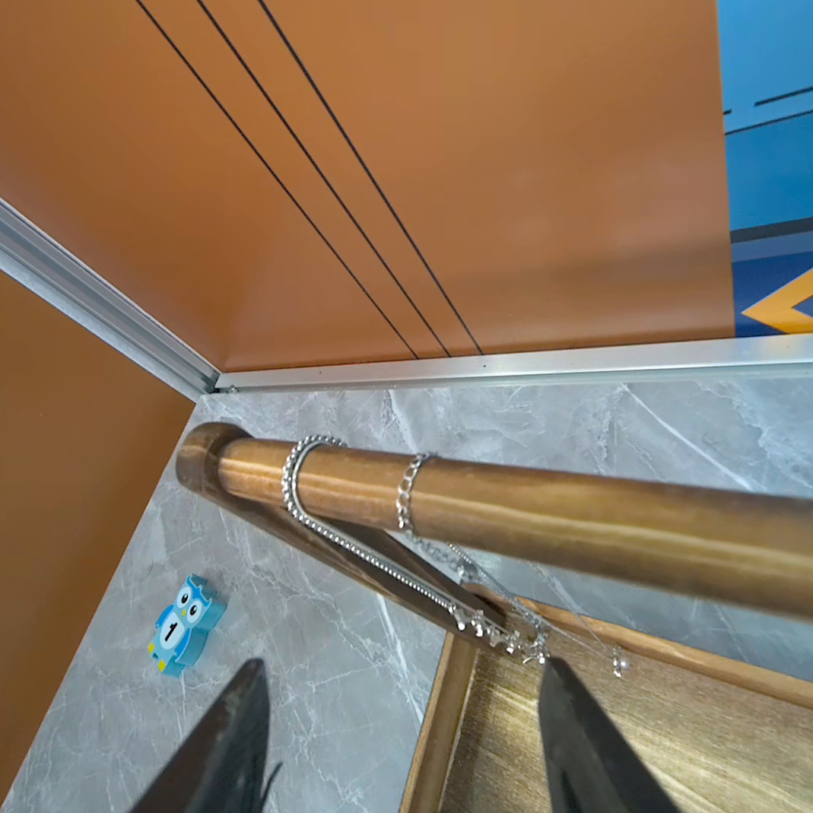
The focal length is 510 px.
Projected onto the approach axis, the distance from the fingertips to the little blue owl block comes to 26 cm.
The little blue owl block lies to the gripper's left.
